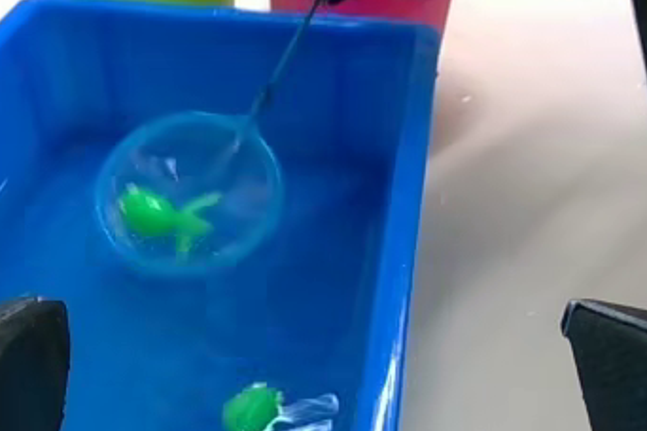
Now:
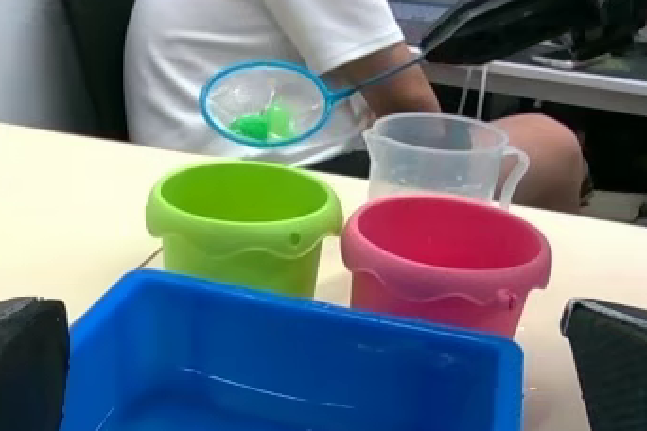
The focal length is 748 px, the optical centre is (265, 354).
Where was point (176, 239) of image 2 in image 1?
out of view
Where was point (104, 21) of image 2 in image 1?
out of view
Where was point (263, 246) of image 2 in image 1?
out of view
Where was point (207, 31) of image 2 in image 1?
out of view
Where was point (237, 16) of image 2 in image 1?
out of view
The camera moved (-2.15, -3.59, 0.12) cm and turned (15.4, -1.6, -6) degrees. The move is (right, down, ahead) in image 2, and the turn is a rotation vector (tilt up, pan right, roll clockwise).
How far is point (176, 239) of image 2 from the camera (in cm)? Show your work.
In image 1: out of view, so can't triangulate
Depth by eye ≈ 40.6 cm
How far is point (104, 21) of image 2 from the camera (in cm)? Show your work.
In image 1: out of view, so can't triangulate
Depth by eye ≈ 101.4 cm
